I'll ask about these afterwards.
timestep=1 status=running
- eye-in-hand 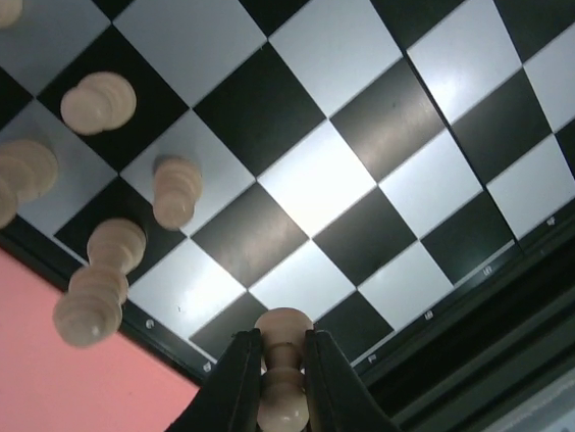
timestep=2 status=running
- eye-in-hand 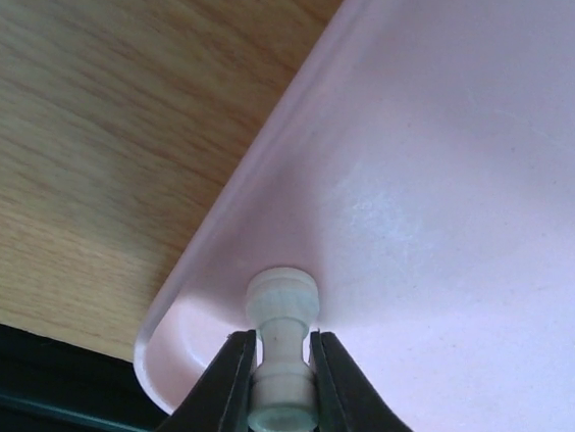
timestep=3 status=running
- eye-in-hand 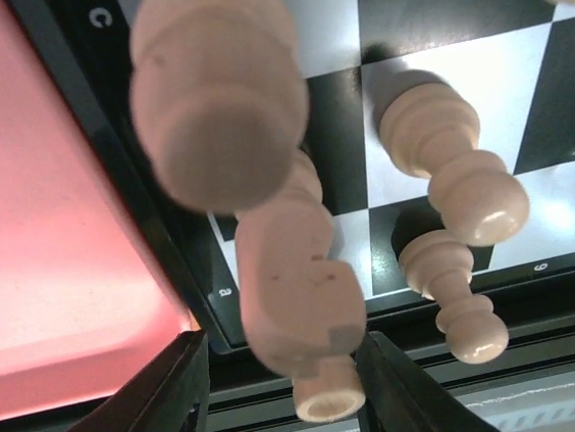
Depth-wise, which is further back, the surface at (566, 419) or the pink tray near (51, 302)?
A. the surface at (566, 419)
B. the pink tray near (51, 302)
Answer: A.
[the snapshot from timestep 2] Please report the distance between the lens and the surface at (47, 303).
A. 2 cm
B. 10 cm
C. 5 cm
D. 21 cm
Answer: B.
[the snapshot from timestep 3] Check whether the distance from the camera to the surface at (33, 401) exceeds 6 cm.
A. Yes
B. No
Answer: A.
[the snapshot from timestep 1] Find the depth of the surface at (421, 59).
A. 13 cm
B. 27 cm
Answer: A.
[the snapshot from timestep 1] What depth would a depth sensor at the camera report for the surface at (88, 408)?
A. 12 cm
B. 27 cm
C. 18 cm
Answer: C.
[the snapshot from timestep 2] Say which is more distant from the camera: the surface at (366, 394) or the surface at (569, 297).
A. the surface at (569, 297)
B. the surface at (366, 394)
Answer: A.
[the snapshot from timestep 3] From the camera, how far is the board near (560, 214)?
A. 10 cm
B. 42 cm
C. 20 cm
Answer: A.
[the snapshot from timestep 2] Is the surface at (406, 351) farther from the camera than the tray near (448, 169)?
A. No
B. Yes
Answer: B.
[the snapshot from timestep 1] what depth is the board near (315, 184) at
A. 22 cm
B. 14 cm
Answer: B.
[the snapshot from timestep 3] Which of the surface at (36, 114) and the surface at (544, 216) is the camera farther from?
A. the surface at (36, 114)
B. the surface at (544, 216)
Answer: B.
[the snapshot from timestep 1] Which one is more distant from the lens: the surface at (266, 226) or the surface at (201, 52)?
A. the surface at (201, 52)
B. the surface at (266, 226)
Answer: B.
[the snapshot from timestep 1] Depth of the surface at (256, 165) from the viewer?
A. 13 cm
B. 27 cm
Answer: A.
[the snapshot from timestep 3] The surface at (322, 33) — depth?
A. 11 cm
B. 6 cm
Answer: B.
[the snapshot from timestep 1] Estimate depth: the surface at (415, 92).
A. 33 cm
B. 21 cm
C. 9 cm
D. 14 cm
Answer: D.
